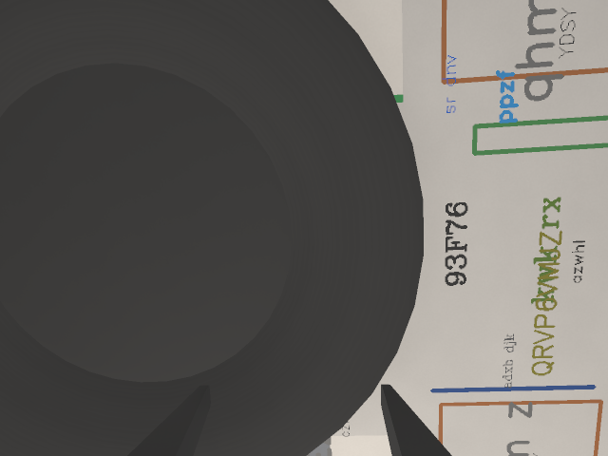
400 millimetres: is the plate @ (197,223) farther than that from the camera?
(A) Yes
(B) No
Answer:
B
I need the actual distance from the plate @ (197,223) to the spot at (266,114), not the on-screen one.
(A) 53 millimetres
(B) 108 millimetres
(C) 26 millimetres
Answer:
A
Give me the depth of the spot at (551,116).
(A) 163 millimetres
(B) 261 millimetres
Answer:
A
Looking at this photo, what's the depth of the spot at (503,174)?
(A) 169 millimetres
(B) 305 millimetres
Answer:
A
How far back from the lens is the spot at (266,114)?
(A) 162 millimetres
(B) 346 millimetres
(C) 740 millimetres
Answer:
A
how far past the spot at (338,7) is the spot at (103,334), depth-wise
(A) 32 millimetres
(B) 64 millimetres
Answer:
A
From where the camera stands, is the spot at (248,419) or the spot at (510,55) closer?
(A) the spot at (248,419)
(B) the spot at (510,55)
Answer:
B
